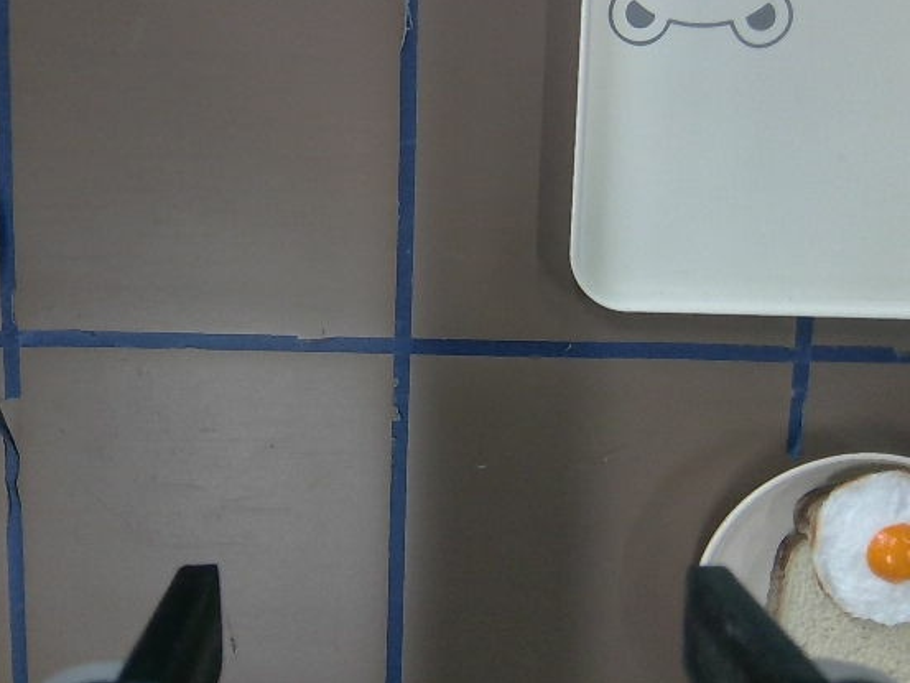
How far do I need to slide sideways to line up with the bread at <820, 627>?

I'd say 24.9 centimetres to the right.

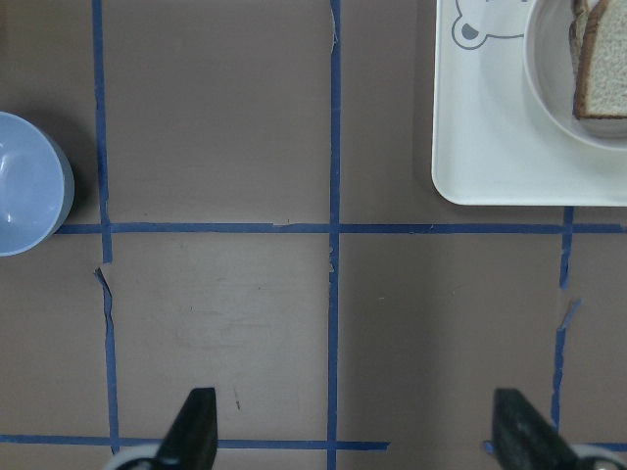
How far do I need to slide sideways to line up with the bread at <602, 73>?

I'd say 25.0 centimetres to the right.

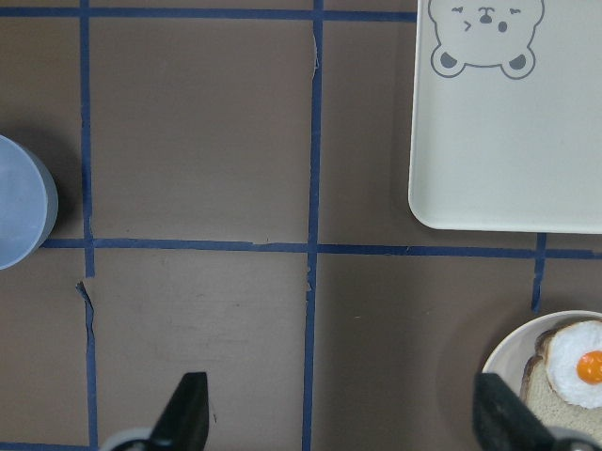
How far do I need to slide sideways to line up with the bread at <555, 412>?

I'd say 26.0 centimetres to the right.

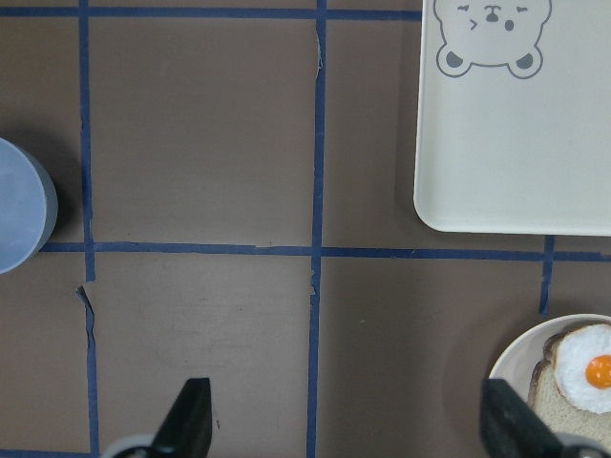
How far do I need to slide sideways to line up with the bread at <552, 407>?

I'd say 24.1 centimetres to the right.

